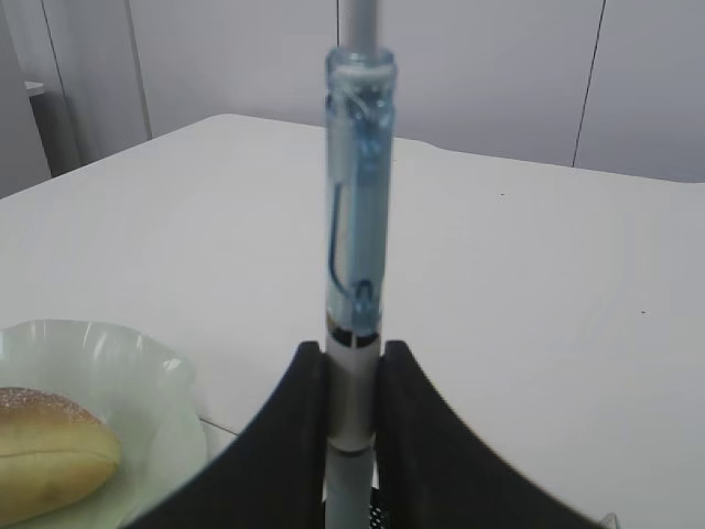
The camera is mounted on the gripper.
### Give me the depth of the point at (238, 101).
Estimated at 1083 millimetres.

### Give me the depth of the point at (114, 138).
Estimated at 1380 millimetres.

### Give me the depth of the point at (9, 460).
Estimated at 273 millimetres.

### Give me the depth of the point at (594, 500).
Estimated at 305 millimetres.

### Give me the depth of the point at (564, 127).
Estimated at 838 millimetres.

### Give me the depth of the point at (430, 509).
Estimated at 62 millimetres.

